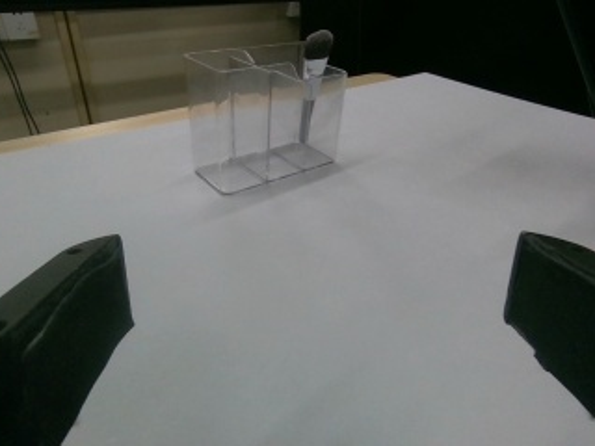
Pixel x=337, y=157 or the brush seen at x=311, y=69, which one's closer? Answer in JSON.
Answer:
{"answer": "brush seen at x=311, y=69"}
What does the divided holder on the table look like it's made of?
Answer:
It looks like it's made of clear plastic, perhaps acrylic.
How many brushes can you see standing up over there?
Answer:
Just one.
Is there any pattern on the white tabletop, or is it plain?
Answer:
Plain, with no pattern.
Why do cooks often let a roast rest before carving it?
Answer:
Resting helps the meat hold on to its juices when it's sliced.
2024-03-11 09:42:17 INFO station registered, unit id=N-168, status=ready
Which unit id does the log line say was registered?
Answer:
The registered unit id is N-168.
